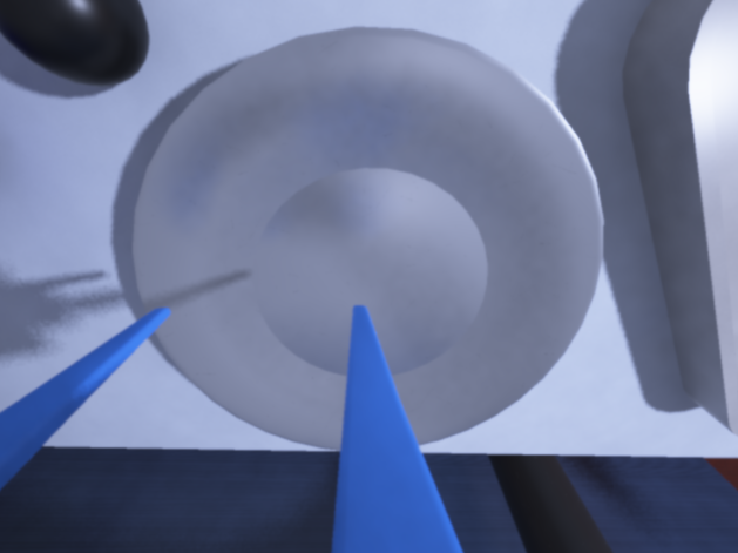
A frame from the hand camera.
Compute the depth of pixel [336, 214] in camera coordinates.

0.160 m.

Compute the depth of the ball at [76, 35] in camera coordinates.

0.097 m.

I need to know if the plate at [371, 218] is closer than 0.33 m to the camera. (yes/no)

Yes.

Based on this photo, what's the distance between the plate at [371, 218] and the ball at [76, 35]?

0.123 m.

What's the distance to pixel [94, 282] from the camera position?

0.177 m.

